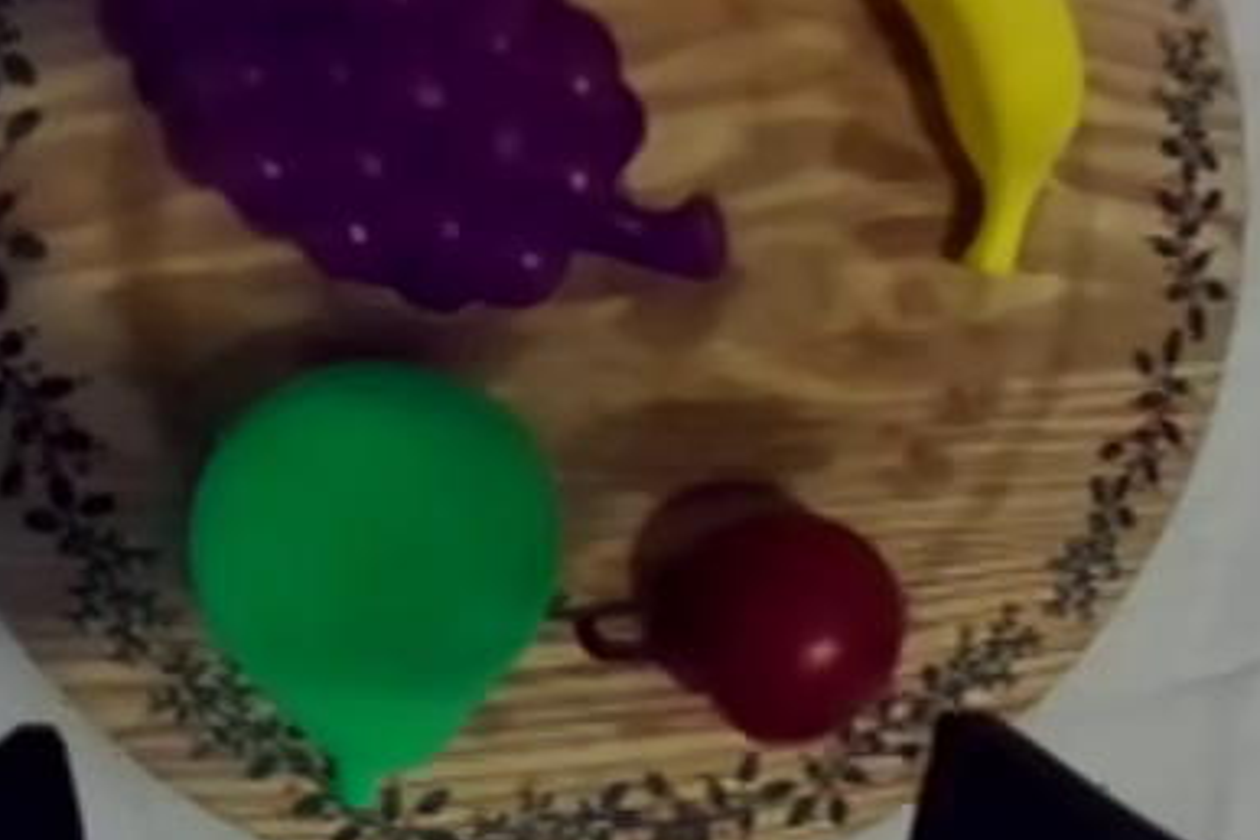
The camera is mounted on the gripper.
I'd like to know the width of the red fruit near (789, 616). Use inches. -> ~2.1 in
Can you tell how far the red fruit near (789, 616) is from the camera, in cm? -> ~26.1 cm
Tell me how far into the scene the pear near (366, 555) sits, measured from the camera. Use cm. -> ~22.8 cm
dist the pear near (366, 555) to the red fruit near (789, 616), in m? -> ~0.093 m
